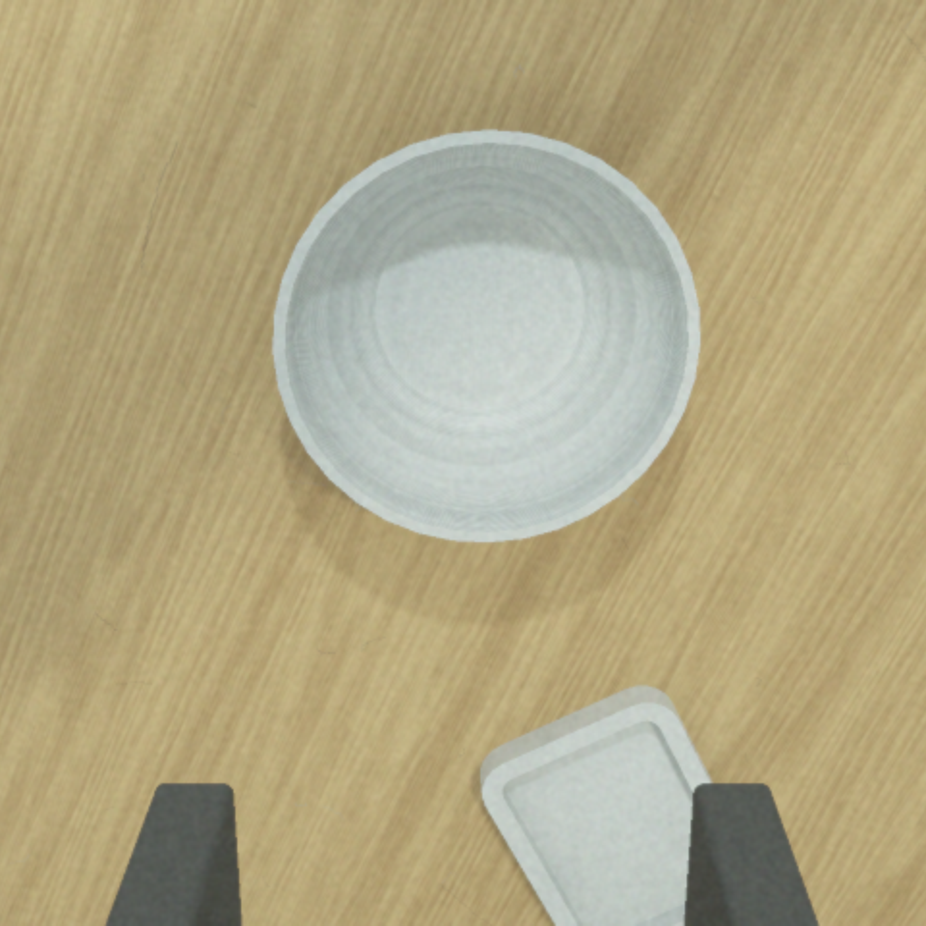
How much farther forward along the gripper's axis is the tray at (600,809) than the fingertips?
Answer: 27.8 centimetres
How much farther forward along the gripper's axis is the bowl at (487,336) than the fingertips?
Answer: 27.2 centimetres
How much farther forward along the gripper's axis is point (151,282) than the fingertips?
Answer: 27.0 centimetres
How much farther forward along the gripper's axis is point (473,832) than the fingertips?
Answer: 27.9 centimetres
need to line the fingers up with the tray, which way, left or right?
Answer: right
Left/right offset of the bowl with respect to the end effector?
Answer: 0.6 centimetres to the right
